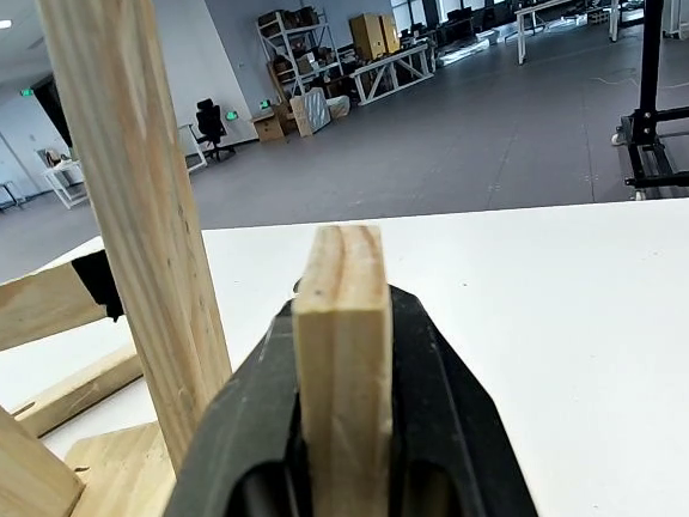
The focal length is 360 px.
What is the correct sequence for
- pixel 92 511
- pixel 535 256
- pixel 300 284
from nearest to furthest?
pixel 300 284 → pixel 92 511 → pixel 535 256

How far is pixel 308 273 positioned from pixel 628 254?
0.278 metres

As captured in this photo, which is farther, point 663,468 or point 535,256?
point 535,256

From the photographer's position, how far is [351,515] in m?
0.064

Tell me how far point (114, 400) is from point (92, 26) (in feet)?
0.944

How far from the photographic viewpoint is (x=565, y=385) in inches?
7.30

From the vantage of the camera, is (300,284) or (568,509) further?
(568,509)

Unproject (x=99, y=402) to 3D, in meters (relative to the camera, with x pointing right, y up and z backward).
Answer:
(-0.201, -0.118, -0.292)

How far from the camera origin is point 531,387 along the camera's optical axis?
0.190 meters

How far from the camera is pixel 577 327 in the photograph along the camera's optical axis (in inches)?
8.46

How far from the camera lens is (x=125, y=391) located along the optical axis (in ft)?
0.966

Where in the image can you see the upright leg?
(133, 199)

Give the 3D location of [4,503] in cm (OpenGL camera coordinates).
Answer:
(-16.6, -11.9, -16.7)

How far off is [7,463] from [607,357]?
0.313 metres

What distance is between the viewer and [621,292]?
8.95 inches

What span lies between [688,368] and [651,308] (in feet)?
0.151

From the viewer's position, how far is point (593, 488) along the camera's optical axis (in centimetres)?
14.3

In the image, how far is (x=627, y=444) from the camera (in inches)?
6.02
